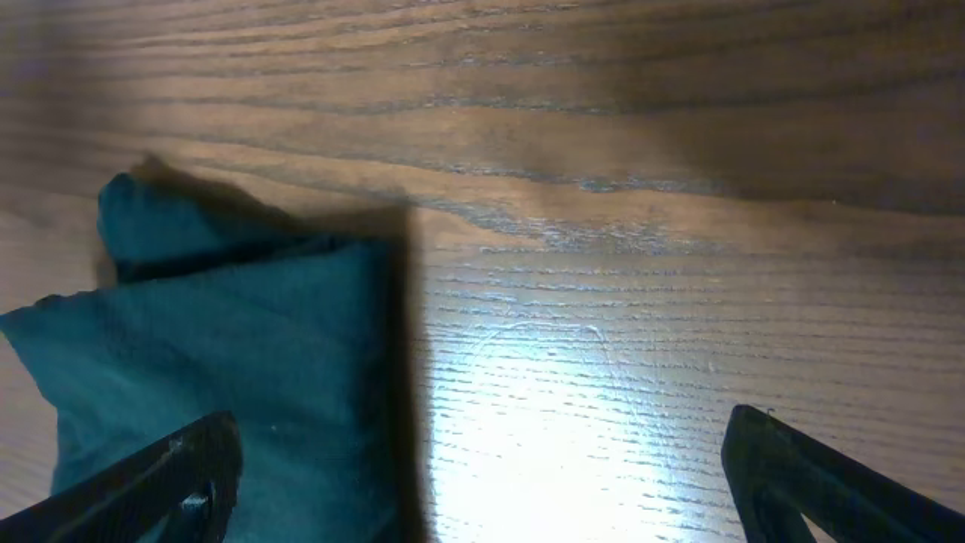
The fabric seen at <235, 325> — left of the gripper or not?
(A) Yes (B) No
A
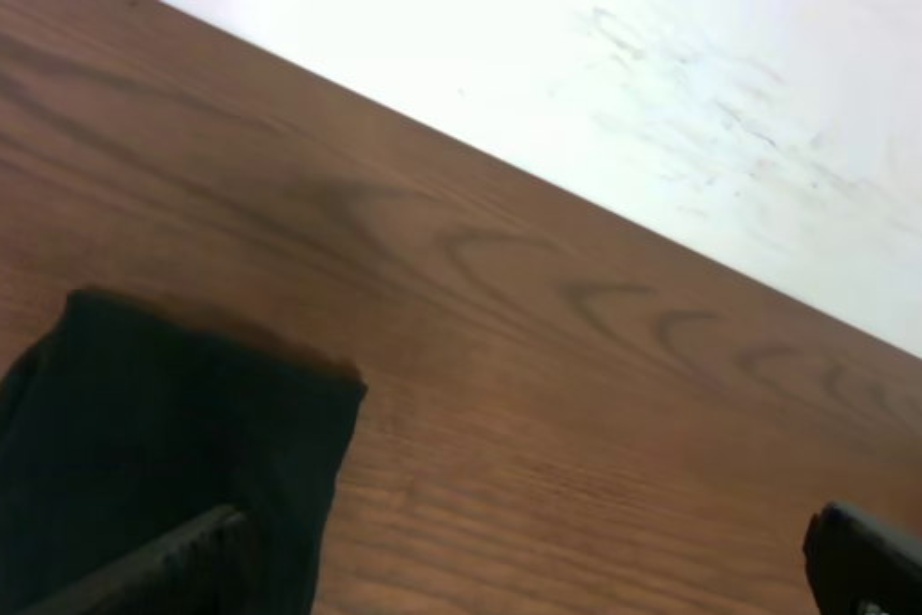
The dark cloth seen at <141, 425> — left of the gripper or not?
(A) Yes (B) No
A
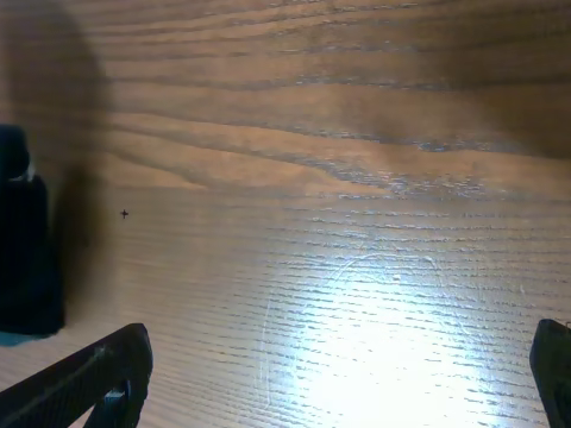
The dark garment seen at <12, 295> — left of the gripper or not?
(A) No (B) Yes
B
